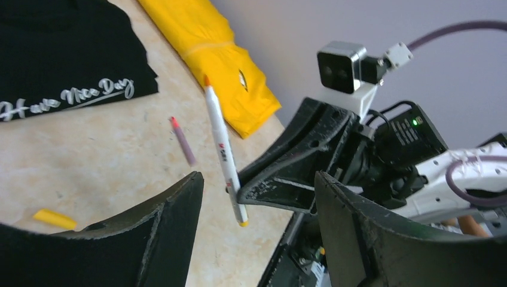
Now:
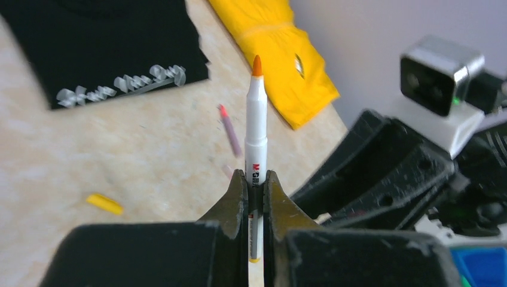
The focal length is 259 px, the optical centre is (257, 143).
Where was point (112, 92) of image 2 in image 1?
[55, 103]
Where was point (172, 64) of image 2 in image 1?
[122, 78]
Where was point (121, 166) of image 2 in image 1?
[71, 179]
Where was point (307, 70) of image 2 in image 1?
[250, 84]
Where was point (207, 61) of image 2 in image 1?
[156, 75]
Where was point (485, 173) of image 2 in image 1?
[395, 145]
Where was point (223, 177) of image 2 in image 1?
hidden
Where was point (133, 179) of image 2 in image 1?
[85, 192]
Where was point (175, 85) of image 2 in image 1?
[125, 98]
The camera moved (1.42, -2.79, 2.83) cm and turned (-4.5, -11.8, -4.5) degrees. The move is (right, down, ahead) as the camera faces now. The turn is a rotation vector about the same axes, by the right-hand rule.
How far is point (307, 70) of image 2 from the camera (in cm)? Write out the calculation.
In image 1: (250, 84)
Lens distortion: small
Corrected for the turn = (250, 84) rotated by (4.5, 11.8, 4.5) degrees = (310, 63)
Shift in y = 63 − 70 = -7 px, too small to triangulate
Depth by eye ≈ 68.3 cm
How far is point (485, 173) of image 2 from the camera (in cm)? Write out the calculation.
In image 1: (395, 145)
Lens distortion: small
Corrected for the turn = (395, 145) rotated by (4.5, 11.8, 4.5) degrees = (473, 138)
Shift in y = 138 − 173 = -35 px
Pixels from centre = 138 − 143 = -5 px
Depth = (focal length × move down − pixels from centre × move ahead) / shift = (259 × (-2.79) − (-5) × 2.83) / (-35) = (-722.61 − (-14.15)) / (-35) = -708.46 / (-35) = 20.2 cm
